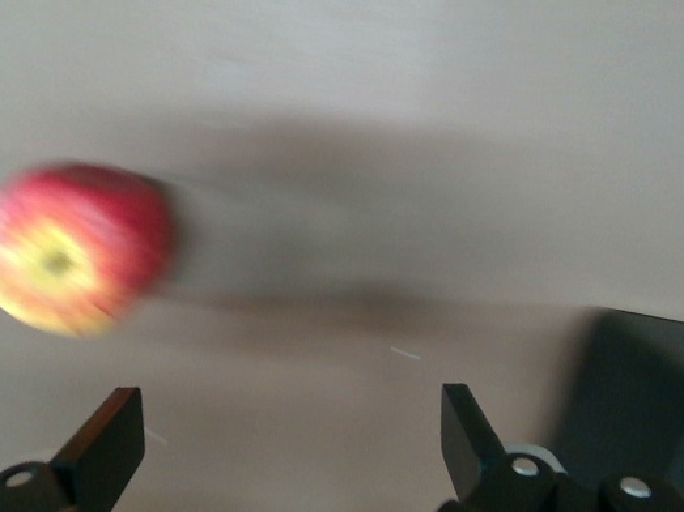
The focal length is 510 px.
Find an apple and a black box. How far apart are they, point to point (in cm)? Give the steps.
Apple: at (67, 248), depth ≈ 19.4 cm
Black box: at (657, 389), depth ≈ 20.4 cm
Offset across the image ≈ 24.1 cm
Depth offset = 20.4 − 19.4 = 1.0 cm
Total distance = √(offset across the image² + depth offset²) = √(24.1² + 1.0²) = 24.1 cm
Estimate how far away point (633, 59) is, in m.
0.235
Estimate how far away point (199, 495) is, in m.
0.293
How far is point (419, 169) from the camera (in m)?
0.247
